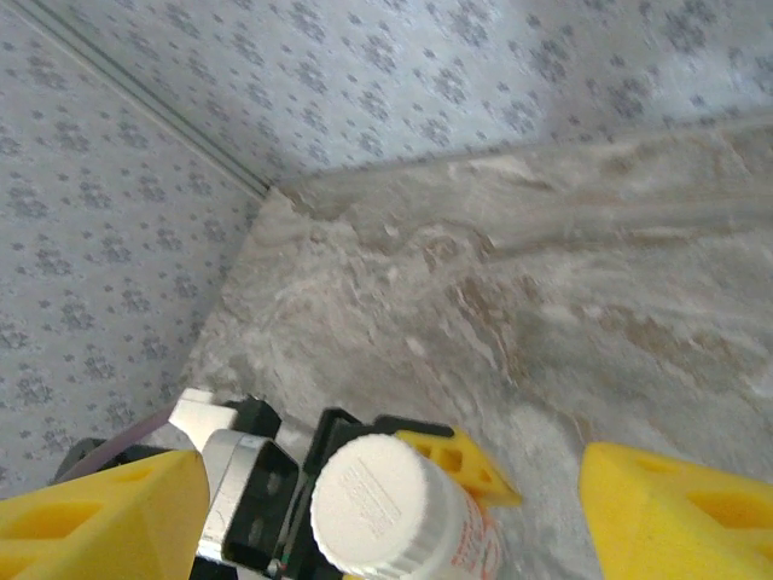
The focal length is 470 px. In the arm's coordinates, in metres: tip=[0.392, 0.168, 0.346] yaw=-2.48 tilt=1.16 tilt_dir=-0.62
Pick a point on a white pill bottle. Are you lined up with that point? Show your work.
White pill bottle: at (390, 516)
Going straight down, the gripper lands at: (662, 578)
Gap right in the image ≈ -0.030 m
Gap up in the image ≈ 0.002 m
Image right, in the arm's axes = (cos(yaw), sin(yaw)) = (cos(-2.48), sin(-2.48)) = (-0.789, -0.614)
Image up, in the arm's axes = (-sin(yaw), cos(yaw)) = (0.614, -0.789)
Move = gap right · image right + gap up · image up = -0.030 · (-0.789, -0.614) + 0.002 · (0.614, -0.789) = (0.025, 0.017) m
New position = tip + move = (0.392, 0.168) + (0.025, 0.017) = (0.417, 0.185) m
Distance to move = √(0.025² + 0.017²) = 0.030 m
Lined up (within 0.02 m)? 0.030 ≥ 0.02, so no
